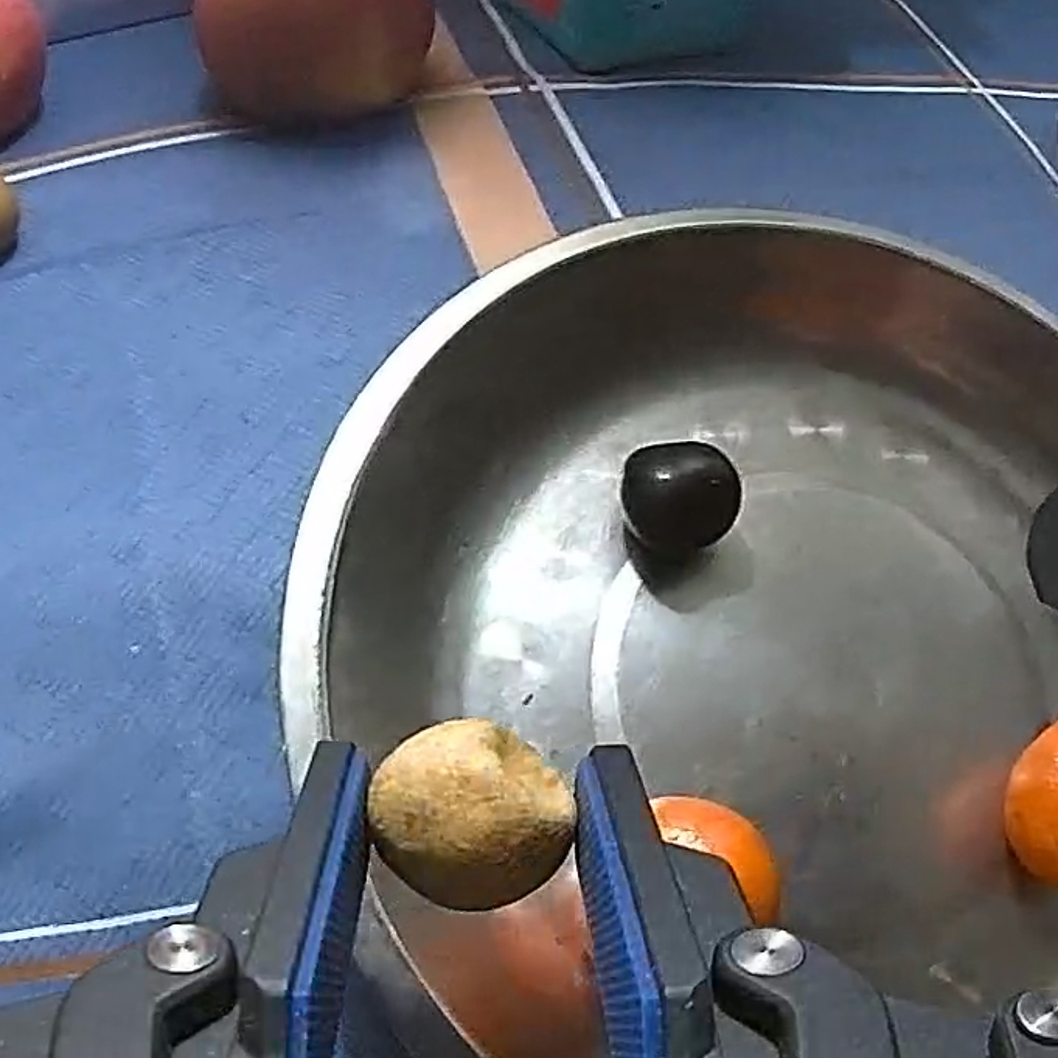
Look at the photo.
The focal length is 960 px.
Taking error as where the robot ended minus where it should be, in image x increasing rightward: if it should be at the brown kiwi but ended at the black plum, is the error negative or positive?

positive

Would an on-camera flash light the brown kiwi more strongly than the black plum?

yes

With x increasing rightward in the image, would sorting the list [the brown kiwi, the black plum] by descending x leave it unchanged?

no

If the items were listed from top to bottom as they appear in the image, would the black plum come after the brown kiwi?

no

